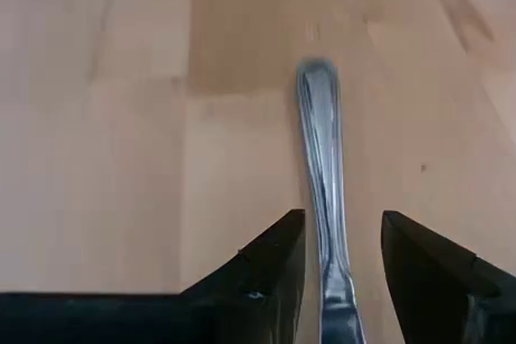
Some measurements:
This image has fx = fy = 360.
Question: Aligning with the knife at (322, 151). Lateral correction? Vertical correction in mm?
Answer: 1 mm left, 10 mm up.

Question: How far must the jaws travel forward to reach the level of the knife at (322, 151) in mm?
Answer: 45 mm.

